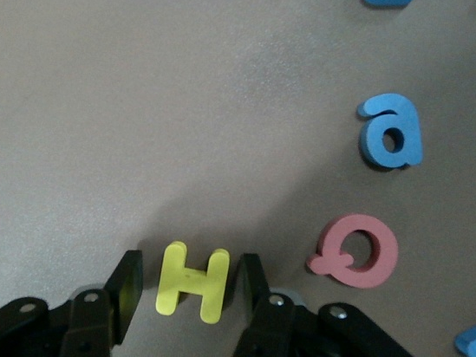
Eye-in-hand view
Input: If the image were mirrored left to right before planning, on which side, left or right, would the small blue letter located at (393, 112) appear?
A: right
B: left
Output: B: left
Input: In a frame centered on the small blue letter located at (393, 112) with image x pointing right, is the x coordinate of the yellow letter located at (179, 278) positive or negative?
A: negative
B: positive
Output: A: negative
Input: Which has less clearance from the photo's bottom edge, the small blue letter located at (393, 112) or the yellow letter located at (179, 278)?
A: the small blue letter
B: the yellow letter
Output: B: the yellow letter
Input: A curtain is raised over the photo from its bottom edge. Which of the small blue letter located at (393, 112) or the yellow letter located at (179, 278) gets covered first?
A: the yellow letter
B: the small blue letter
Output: A: the yellow letter
